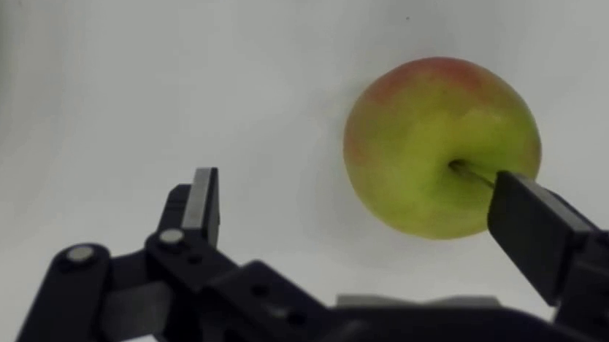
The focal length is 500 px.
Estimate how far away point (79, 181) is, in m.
0.237
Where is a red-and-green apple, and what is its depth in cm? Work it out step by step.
Position in the image: (429, 133)
Endpoints: (373, 213), (502, 79)
Size in the image = √((502 - 373)² + (213 - 79)²) = 186 px
Physical size ≈ 6.5 cm
Distance = focal length · physical size / size in the image = 500 · 6.5 / 186 = 17.5 cm
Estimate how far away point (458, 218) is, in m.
0.175
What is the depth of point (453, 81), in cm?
16.9
